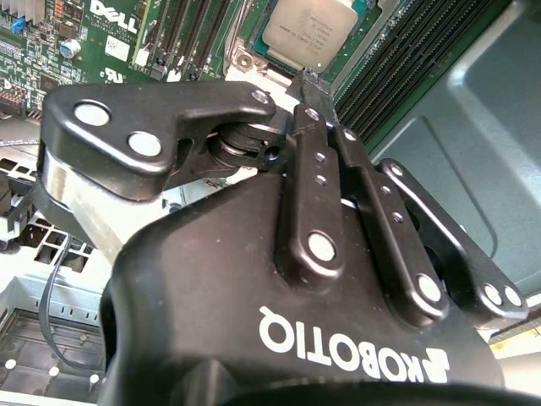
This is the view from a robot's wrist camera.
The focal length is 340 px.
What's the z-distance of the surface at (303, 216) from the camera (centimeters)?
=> 6.7 centimeters
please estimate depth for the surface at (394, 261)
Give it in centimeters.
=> 7.1 centimeters
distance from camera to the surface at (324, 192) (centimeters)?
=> 7.8 centimeters
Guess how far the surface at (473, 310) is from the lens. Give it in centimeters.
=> 8.1 centimeters
